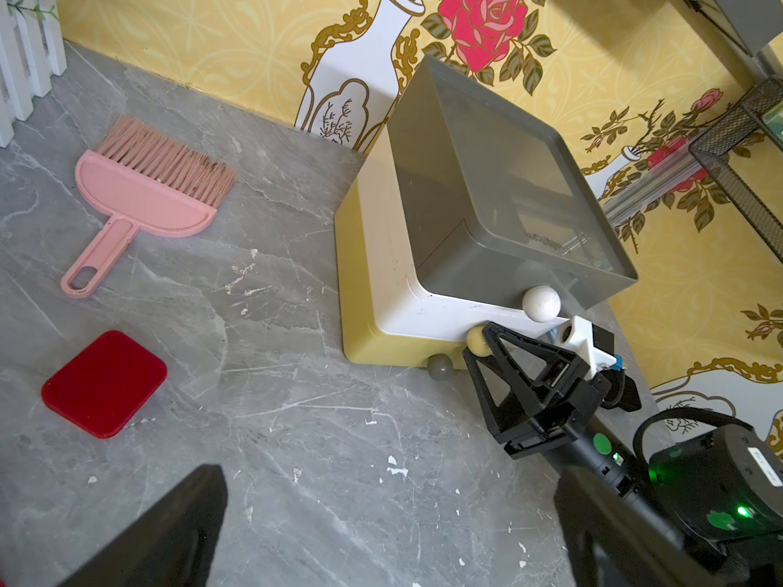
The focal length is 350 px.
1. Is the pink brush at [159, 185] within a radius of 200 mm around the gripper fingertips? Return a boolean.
false
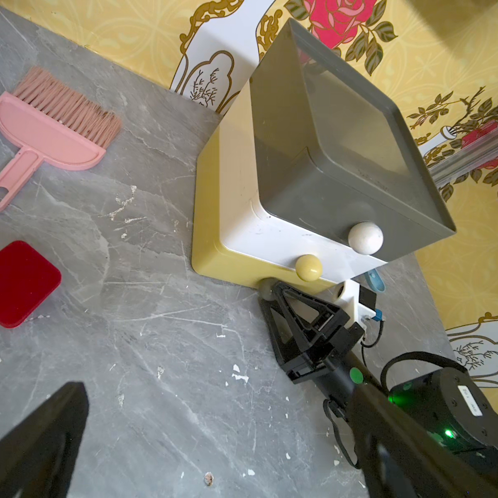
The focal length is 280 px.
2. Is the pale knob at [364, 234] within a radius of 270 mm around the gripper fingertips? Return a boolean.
true
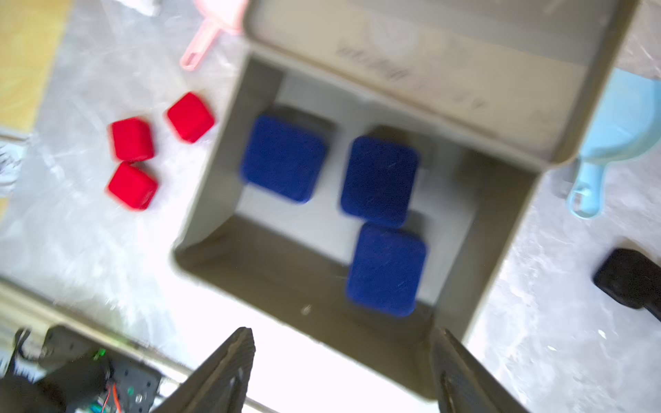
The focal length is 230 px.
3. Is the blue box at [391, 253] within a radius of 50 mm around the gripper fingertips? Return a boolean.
false
